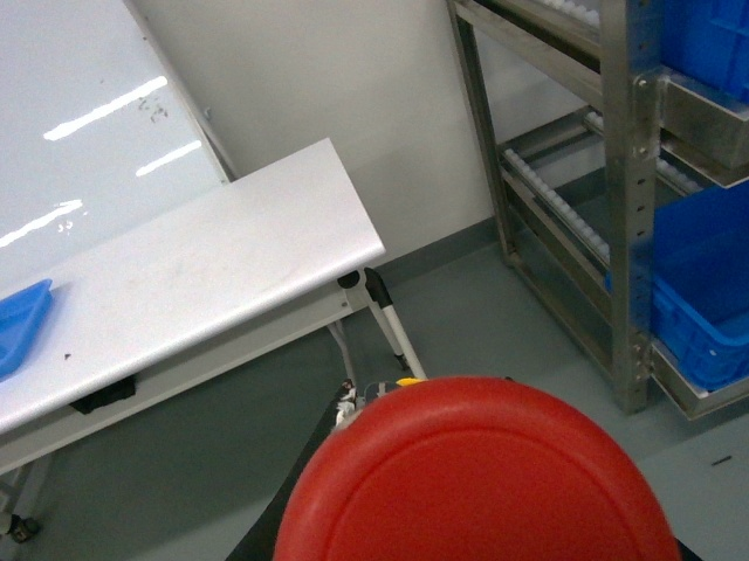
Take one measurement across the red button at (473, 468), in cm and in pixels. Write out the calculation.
Physical span ≈ 4.5 cm
Edges: (304, 468), (637, 468)
Span in the image = 637 - 304 = 333 px
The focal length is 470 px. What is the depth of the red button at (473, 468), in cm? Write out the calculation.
Depth = focal length · physical span / span in the image = 470 · 4.5 / 333 = 6.4 cm
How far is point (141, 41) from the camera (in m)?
0.940
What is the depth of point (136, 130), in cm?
99.0
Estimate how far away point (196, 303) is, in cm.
72.6
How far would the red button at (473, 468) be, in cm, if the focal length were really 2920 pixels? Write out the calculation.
Depth = focal length · physical span / span in the image = 2920 · 4.5 / 333 = 39.5 cm
